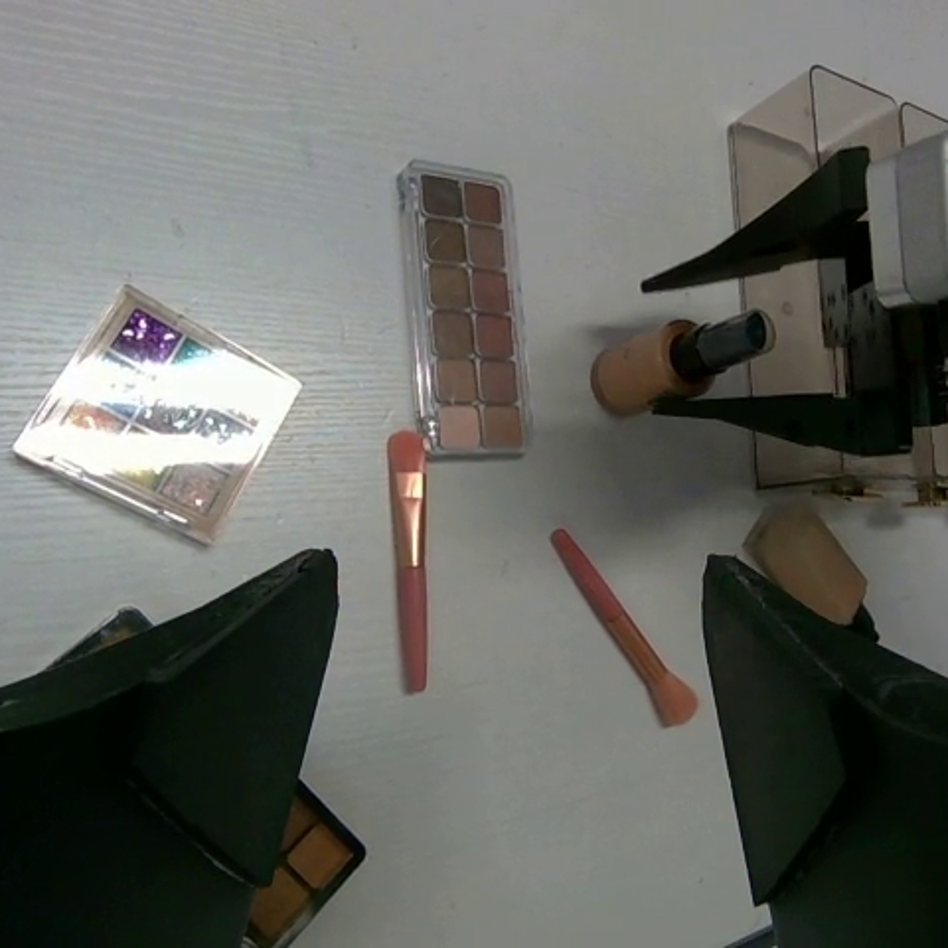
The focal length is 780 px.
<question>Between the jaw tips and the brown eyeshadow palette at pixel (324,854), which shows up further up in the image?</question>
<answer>the jaw tips</answer>
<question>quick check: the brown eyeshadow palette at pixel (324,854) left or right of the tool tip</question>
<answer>left</answer>
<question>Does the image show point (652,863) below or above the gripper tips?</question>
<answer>below</answer>
